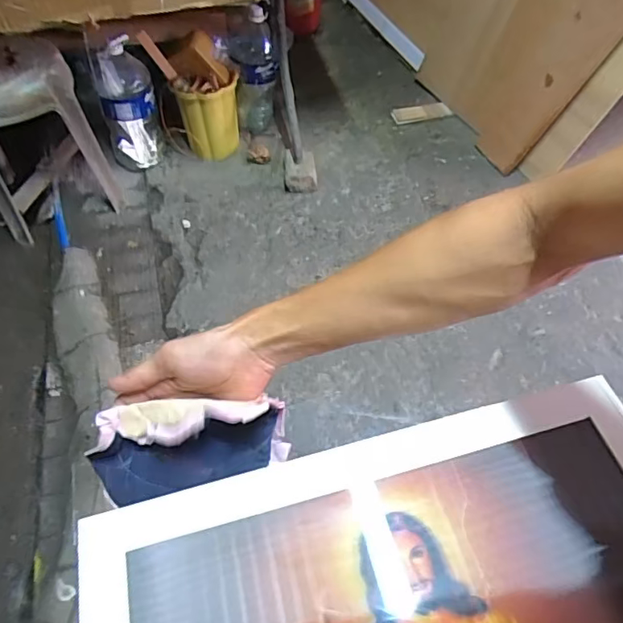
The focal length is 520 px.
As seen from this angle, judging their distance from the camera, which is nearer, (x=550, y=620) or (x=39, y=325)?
(x=550, y=620)

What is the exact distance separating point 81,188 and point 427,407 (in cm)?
132.4

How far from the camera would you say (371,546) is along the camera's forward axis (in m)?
0.371

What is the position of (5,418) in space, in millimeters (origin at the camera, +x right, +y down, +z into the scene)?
(-750, 263, 1276)

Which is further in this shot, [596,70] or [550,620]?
[596,70]

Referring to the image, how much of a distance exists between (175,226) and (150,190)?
220 mm

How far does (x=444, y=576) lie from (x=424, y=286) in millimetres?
200

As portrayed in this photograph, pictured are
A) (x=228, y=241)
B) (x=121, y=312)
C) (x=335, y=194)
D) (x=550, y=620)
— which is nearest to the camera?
(x=550, y=620)

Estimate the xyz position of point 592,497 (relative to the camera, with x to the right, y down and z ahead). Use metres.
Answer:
(0.334, 0.222, 0.620)

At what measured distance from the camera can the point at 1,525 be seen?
112.5cm

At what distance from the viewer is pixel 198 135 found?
1771 mm

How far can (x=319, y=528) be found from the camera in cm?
38.4

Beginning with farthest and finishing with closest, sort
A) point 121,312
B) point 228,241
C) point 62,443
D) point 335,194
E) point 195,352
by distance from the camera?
point 335,194, point 228,241, point 121,312, point 62,443, point 195,352

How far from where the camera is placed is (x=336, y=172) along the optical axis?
5.837 feet

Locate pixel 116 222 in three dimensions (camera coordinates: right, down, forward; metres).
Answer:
(-0.602, -0.274, 1.607)

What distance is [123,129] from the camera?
1688 mm

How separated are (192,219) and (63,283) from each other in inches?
16.49

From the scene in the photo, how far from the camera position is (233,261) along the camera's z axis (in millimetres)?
1492

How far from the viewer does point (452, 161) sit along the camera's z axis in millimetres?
1771

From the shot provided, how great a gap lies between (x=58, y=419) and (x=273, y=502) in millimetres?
1030

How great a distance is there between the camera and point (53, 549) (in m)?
1.067

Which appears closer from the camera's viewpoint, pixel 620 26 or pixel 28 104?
pixel 28 104

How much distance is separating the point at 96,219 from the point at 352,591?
60.00 inches
